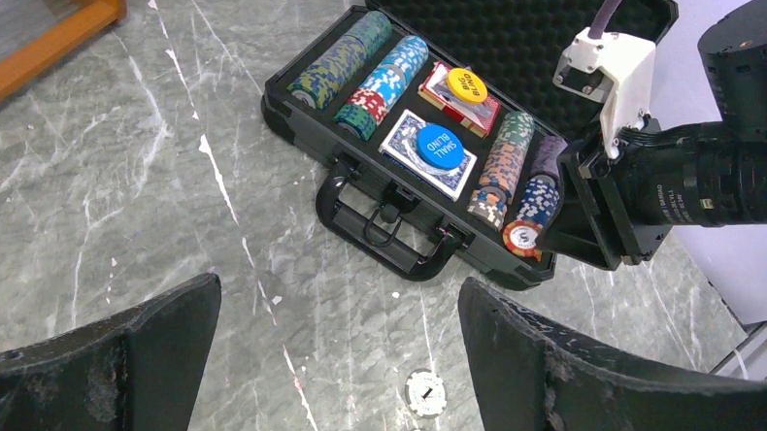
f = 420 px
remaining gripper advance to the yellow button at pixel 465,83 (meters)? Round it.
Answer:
0.34 meters
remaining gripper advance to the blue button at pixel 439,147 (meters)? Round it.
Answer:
0.24 meters
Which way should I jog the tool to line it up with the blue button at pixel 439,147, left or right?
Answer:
right
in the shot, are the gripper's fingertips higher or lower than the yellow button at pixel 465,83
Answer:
lower
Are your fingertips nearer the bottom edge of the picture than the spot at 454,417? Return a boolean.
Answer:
false
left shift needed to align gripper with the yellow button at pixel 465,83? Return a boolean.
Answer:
false
